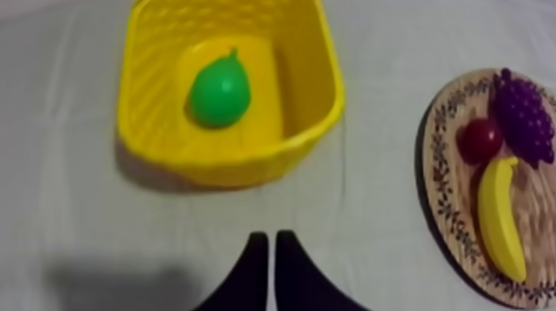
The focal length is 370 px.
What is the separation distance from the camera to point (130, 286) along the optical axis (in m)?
0.334

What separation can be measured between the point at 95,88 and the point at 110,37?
87 mm

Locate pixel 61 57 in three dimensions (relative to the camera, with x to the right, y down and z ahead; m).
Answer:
(-0.310, -0.145, 0.448)

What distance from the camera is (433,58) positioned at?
0.462 meters

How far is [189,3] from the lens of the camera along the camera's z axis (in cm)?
38.4

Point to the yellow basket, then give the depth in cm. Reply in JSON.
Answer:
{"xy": [233, 164], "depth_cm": 27.5}

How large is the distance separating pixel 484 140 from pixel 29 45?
2.123 ft

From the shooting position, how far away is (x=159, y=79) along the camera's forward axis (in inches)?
15.21

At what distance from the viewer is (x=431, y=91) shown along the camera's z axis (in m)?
0.440

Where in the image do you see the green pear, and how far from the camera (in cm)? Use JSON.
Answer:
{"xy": [218, 88], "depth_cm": 36.3}

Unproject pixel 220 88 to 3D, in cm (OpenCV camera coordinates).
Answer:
(-5.7, -6.8, 36.3)

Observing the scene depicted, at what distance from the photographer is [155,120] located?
35.9 cm

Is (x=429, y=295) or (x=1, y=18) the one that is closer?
(x=429, y=295)

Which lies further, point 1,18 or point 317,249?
point 1,18

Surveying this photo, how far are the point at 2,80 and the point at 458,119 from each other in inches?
25.46

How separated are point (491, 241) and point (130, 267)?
1.244 feet

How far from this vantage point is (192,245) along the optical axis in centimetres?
35.5

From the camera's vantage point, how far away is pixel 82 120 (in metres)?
0.409

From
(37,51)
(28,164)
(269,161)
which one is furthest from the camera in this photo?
(37,51)
